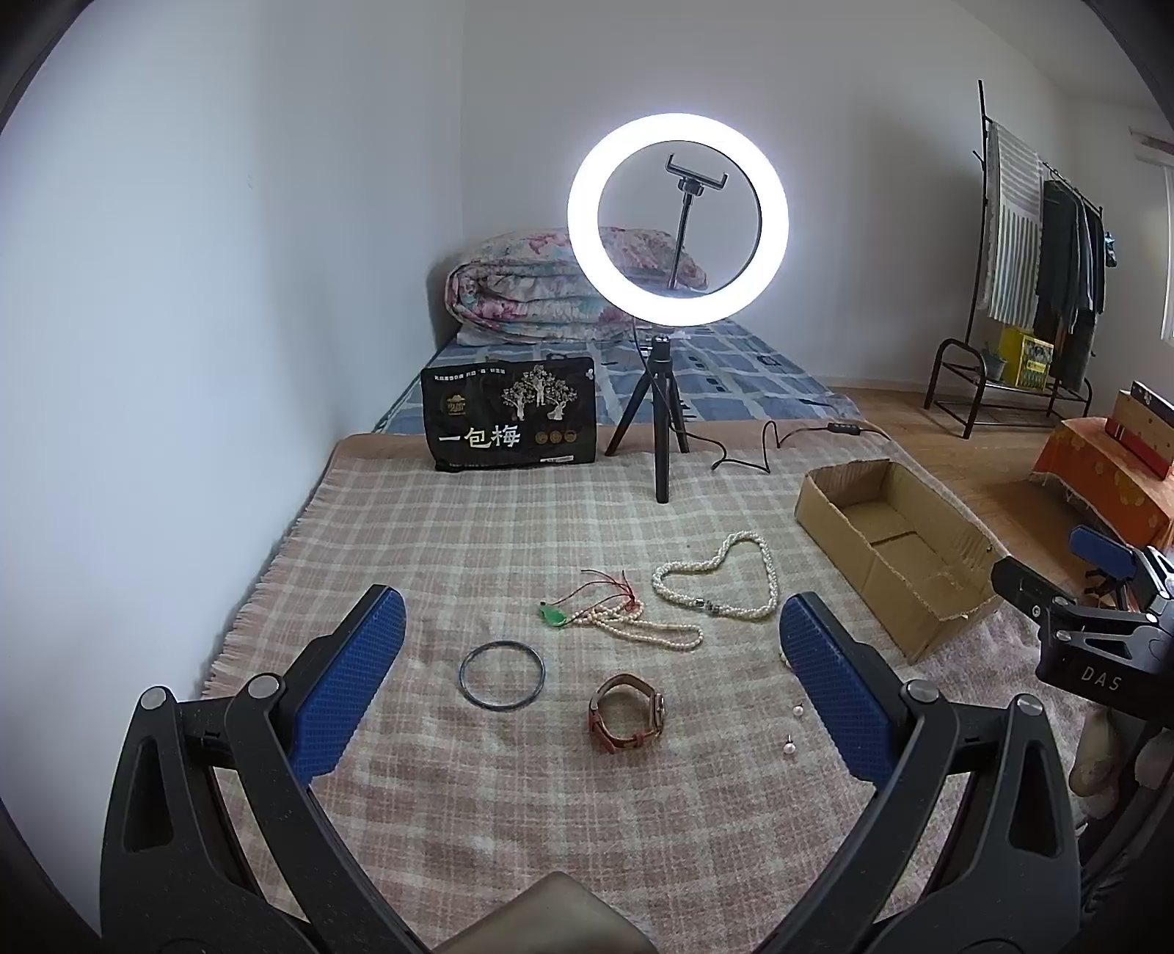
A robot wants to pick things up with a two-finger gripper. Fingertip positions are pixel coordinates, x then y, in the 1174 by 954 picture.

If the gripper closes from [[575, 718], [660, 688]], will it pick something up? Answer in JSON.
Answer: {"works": true}

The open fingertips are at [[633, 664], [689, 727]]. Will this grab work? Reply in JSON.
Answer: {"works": false, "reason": "slips"}

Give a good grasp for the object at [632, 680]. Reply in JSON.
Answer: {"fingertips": [[575, 708], [677, 721]]}

